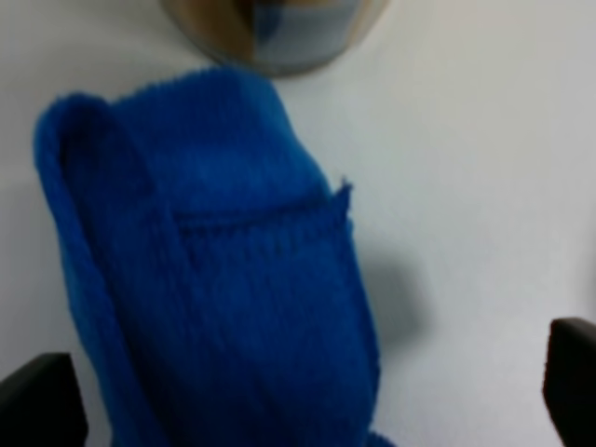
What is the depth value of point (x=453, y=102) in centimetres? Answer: around 13.2 cm
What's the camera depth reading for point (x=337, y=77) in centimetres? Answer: around 13.0 cm
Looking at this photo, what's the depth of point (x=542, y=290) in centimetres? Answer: around 13.7 cm
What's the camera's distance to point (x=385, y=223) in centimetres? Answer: around 13.2 cm
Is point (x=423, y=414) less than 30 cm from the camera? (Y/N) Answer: Y
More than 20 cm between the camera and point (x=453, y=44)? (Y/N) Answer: N
